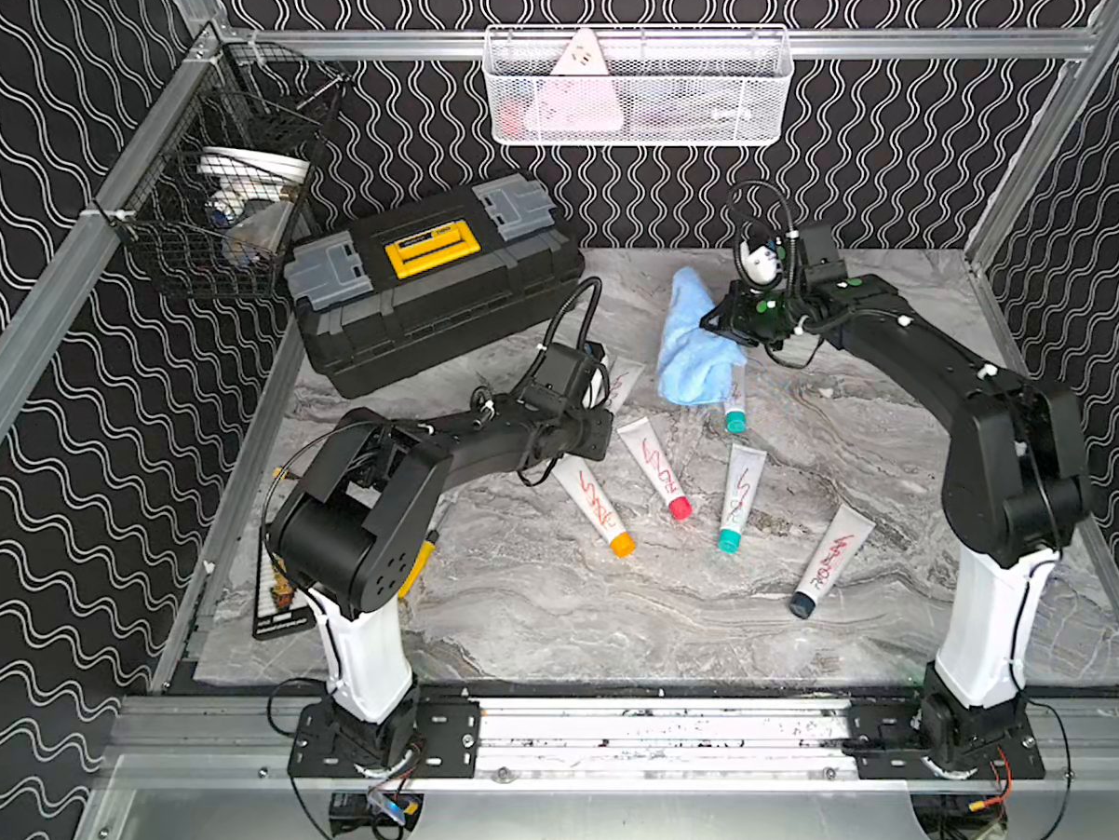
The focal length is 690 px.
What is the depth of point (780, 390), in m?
1.05
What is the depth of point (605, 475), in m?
0.96
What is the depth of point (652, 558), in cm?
89.2
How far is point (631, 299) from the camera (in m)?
1.16
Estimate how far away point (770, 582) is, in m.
0.87
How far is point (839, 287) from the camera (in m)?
0.72
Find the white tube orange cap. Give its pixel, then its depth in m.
(575, 473), 0.947 m
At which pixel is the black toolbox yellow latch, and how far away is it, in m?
(435, 283), 0.963 m
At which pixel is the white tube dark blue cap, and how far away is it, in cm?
(852, 528), 91.2 cm
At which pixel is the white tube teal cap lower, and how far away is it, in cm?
(744, 469), 95.3 cm
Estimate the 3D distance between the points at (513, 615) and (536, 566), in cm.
6.3
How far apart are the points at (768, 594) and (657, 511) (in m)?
0.17
